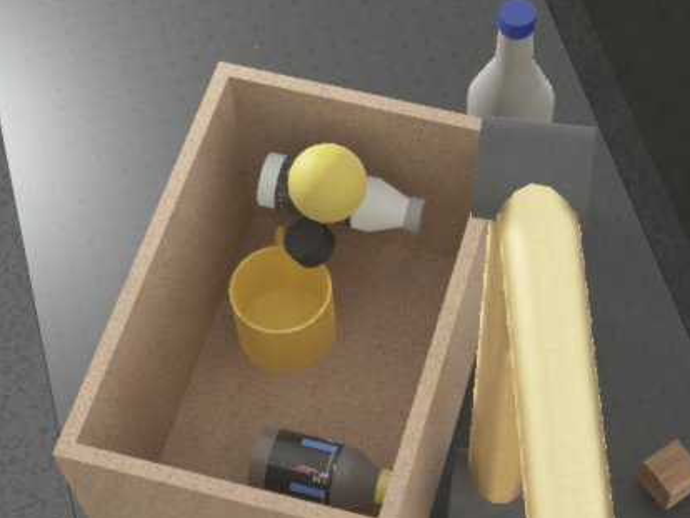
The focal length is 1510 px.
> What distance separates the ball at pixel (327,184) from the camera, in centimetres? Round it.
~125 centimeters
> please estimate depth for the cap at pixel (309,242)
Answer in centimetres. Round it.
~134 centimeters
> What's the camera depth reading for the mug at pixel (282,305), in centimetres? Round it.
~143 centimeters
